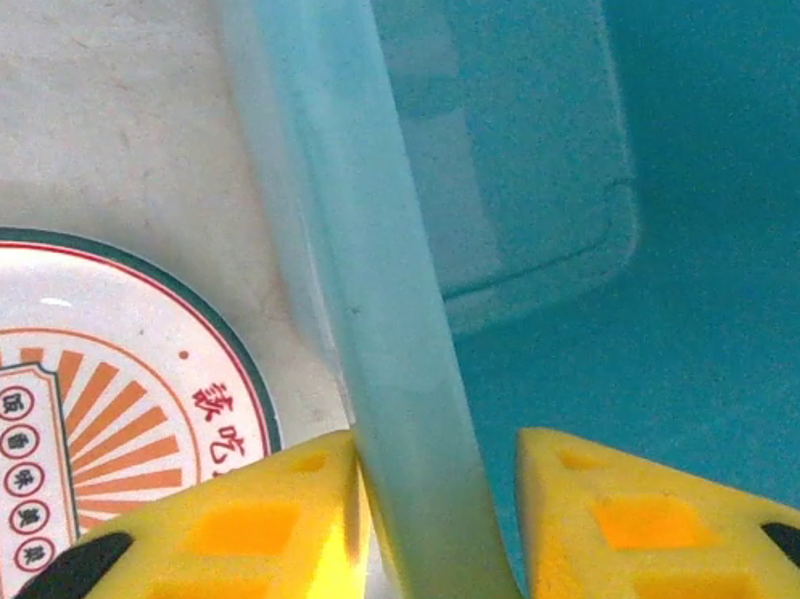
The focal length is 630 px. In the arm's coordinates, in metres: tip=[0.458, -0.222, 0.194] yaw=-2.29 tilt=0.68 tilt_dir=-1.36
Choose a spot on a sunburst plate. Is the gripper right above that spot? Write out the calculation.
Sunburst plate: at (76, 414)
Going straight down, the gripper lands at: (442, 461)
Gap right in the picture ≈ -0.059 m
Gap up in the picture ≈ -0.020 m (measured in the arm's xy plane; from this camera angle, the point appears above the landing spot)
Picture right, in the arm's axes = (cos(yaw), sin(yaw)) = (cos(-2.29), sin(-2.29)) = (-0.659, -0.752)
Picture up, in the arm's axes = (-sin(yaw), cos(yaw)) = (0.752, -0.659)
Move = gap right × picture right + gap up × picture up = -0.059 × (-0.659, -0.752) + (-0.020) × (0.752, -0.659) = (0.024, 0.058) m
Goal = tip + move = (0.458, -0.222) + (0.024, 0.058) = (0.482, -0.164) m
Distance to move = √(0.024² + 0.058²) = 0.063 m
Lined up (within 0.02 m)? 0.063 ≥ 0.02, so no
